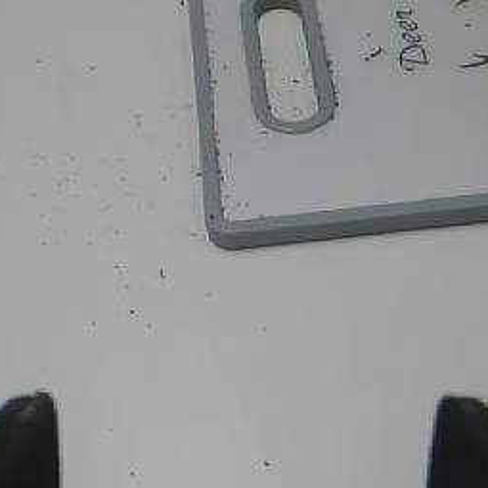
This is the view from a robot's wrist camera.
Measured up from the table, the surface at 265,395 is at 0.0 centimetres.
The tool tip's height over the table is 22.2 centimetres.
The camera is 33.5 centimetres above the table.
